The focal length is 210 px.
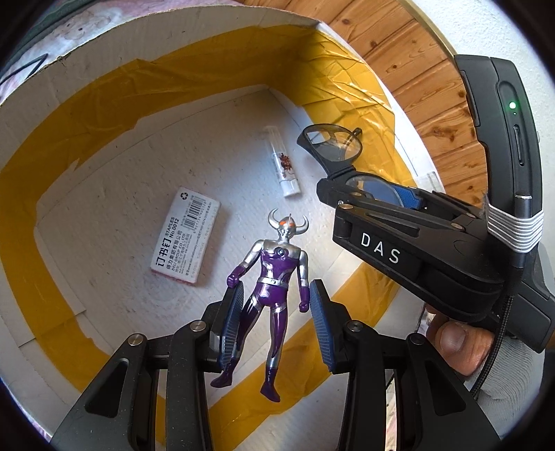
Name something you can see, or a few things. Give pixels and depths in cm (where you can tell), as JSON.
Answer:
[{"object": "small white tube", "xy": [283, 163], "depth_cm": 20.8}, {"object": "glasses", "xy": [333, 142]}, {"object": "white cardboard box", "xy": [104, 115]}]

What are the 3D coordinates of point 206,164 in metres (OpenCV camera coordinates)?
(-0.061, -0.059, 0.179)

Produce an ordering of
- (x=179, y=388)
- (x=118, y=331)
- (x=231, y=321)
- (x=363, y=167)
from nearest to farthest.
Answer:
(x=179, y=388), (x=231, y=321), (x=118, y=331), (x=363, y=167)

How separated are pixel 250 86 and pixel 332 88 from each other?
0.091 meters

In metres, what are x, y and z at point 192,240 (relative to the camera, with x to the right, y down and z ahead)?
(-0.060, 0.007, 0.149)

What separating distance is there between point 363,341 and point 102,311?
0.572 feet

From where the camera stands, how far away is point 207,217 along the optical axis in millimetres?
157

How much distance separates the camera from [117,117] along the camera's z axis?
0.346 feet

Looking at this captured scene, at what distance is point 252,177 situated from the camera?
0.647ft

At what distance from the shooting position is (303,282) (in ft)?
0.384

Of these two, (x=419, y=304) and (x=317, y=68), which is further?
(x=419, y=304)

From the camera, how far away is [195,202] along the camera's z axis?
15.4cm

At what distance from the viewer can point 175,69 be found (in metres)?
0.108

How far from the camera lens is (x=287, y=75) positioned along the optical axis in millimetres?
197

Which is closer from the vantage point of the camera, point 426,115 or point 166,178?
point 166,178

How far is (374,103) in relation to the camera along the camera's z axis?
161 millimetres

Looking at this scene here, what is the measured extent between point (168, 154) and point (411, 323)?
0.426 metres

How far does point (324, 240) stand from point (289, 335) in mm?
105
